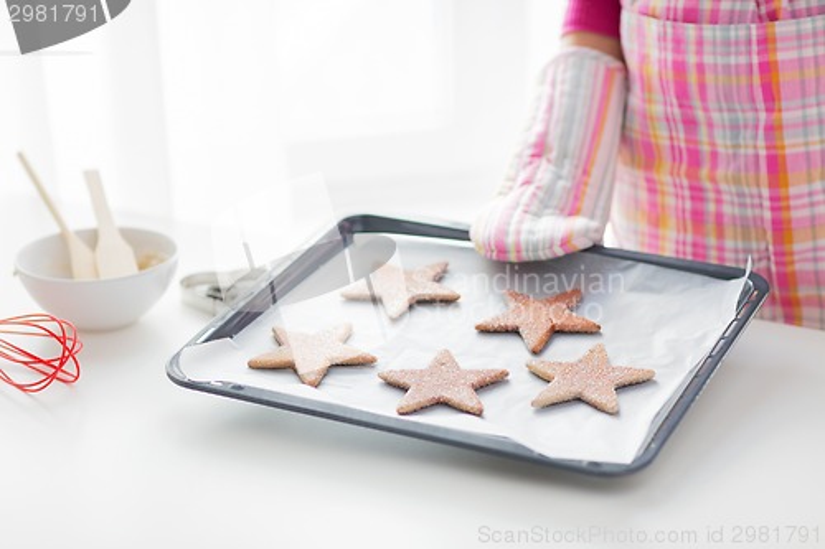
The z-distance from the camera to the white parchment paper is 1.59 m.
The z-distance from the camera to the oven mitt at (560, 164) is 1.75 m.
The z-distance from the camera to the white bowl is 1.65 m.
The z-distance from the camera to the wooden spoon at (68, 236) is 1.71 m.
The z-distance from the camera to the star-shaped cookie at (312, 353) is 1.56 m.
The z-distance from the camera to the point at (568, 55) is 1.78 m.
